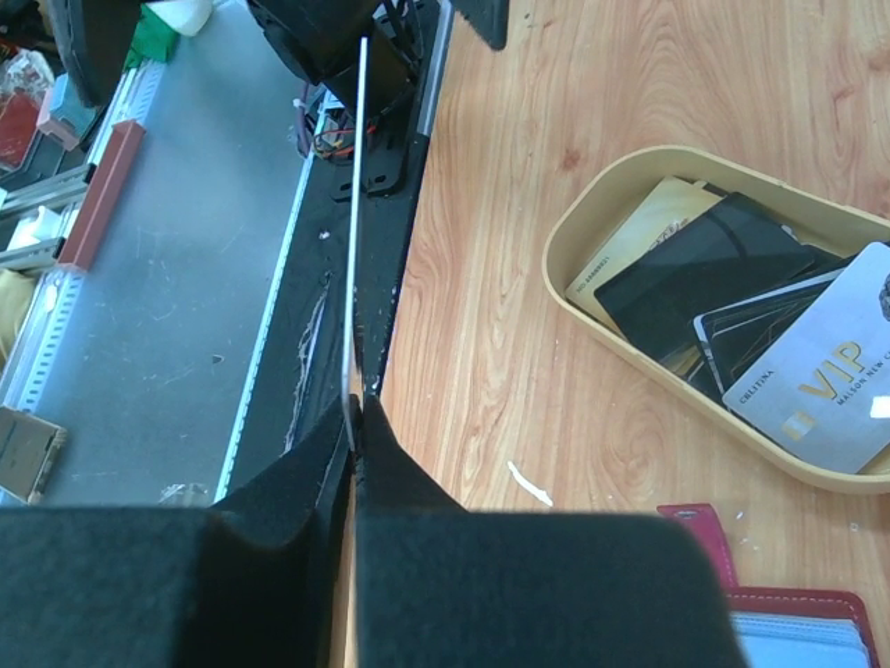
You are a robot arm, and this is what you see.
Distance from the claw tips to the tan tray seen at (830, 226) is estimated at 241 millimeters.
The side of the gripper that the red card holder seen at (822, 604) is on is the right.
